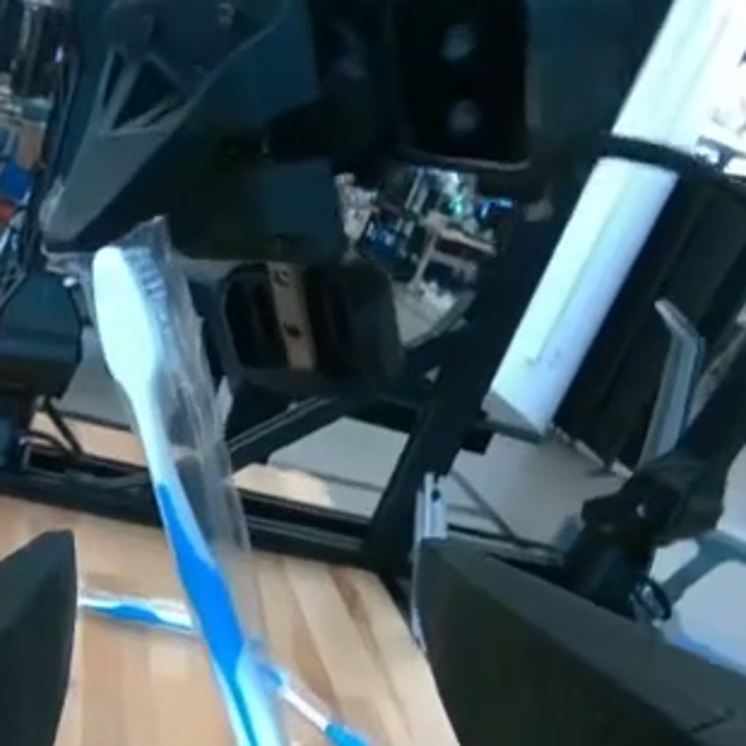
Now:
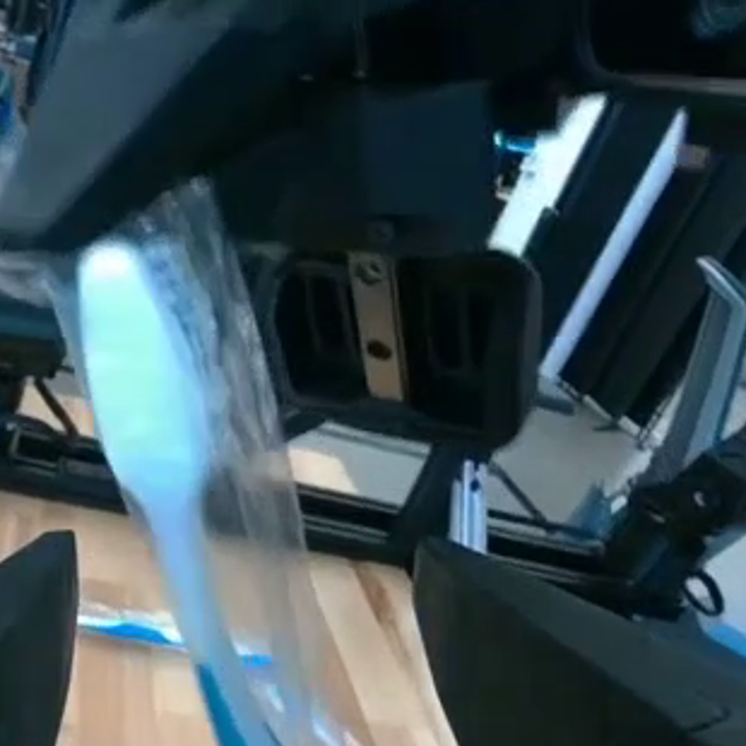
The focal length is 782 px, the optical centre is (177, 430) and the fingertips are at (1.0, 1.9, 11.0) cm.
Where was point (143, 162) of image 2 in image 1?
[128, 204]
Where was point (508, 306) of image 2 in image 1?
[374, 298]
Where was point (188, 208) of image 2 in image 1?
[154, 231]
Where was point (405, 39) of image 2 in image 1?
[289, 130]
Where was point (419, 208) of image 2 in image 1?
[299, 230]
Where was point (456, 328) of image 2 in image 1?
[345, 315]
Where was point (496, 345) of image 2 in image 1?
[365, 323]
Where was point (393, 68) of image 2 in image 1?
[283, 147]
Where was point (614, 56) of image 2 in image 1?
[423, 143]
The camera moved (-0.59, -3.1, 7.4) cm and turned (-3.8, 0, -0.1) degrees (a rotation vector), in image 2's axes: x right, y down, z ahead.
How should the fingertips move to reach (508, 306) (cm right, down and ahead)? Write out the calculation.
In image 1: (374, 298)
Lens distortion: small
Without the rotation = (374, 298) rotated by (3.8, 0, 0.1) degrees = (377, 244)
Disparity in x = 377 − 508 = -131 px
Pixels from centre = 377 − 177 = 200 px
Depth = (focal length × move right − pixels from centre × move ahead) ÷ disparity = (782 × (-0.59) − 200 × 7.4) ÷ (-131) = (-461.38 − 1480) ÷ (-131) = -1941.38 ÷ (-131) = 14.8 cm
Right of the camera = (x − centre x) × depth ÷ focal length = (508 − 177) × 14.8 ÷ 782 = 6.3 cm
Down from the camera = (y − centre y) × depth ÷ focal length = (306 − 430) × 14.8 ÷ 782 = -2.3 cm
From the fingertips = (right, down, depth) − fingertips = (6.3, -2.3, 14.8) − (1.0, 1.9, 11.0) = (5.3, -4.2, 3.8) cm
Between the fingers? no
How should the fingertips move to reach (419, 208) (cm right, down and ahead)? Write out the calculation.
In image 1: (299, 230)
Lens distortion: small
Without the rotation = (299, 230) rotated by (3.8, 0, 0.1) degrees = (302, 174)
Disparity in x = 302 − 419 = -117 px
Pixels from centre = 302 − 177 = 125 px
Depth = (focal length × move right − pixels from centre × move ahead) ÷ disparity = (782 × (-0.59) − 125 × 7.4) ÷ (-117) = (-461.38 − 925) ÷ (-117) = -1386.38 ÷ (-117) = 11.8 cm
Right of the camera = (x − centre x) × depth ÷ focal length = (419 − 177) × 11.8 ÷ 782 = 3.7 cm
Down from the camera = (y − centre y) × depth ÷ focal length = (208 − 430) × 11.8 ÷ 782 = -3.3 cm
From the fingertips = (right, down, depth) − fingertips = (3.7, -3.3, 11.8) − (1.0, 1.9, 11.0) = (2.7, -5.2, 0.8) cm
Between the fingers? no
